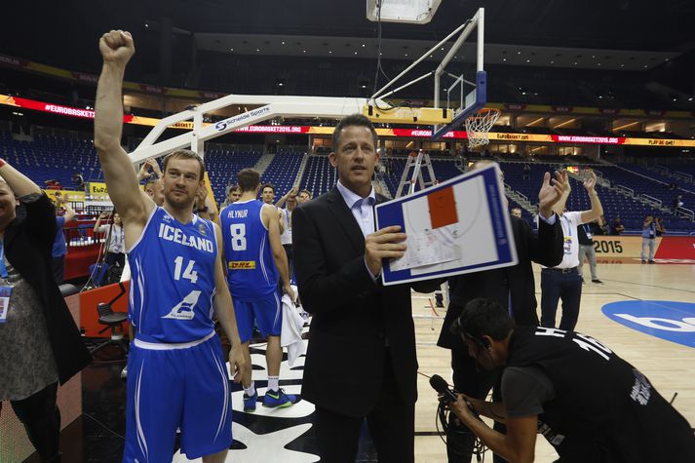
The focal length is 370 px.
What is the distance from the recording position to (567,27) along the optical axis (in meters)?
26.9

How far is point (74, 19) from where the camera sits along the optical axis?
77.4ft

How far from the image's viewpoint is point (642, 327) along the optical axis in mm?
5992

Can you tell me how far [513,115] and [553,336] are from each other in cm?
3371

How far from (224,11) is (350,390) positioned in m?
31.5

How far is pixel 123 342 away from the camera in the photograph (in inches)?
175

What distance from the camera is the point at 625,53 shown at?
28531 mm

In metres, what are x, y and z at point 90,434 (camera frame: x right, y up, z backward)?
(-1.99, -1.57, -2.89)

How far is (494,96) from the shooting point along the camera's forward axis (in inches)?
1175

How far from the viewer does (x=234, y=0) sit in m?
25.7

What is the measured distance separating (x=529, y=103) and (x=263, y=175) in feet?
69.5

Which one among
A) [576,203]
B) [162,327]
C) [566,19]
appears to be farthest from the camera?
[566,19]

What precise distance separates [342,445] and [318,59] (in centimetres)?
3398

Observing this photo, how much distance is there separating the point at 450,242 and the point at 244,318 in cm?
276

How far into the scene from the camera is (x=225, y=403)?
187 cm

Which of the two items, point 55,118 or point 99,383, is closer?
point 99,383

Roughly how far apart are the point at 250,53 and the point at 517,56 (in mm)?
21455

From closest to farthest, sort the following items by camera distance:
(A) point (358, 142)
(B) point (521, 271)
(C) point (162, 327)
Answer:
1. (A) point (358, 142)
2. (C) point (162, 327)
3. (B) point (521, 271)

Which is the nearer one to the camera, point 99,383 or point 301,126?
point 99,383

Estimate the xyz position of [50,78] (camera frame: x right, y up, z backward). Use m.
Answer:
(-19.21, 9.89, -24.19)

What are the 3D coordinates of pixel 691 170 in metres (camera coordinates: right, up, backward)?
(26.41, 4.71, -28.73)

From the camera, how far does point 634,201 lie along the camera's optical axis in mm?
23094

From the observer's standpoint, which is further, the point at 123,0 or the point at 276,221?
the point at 123,0
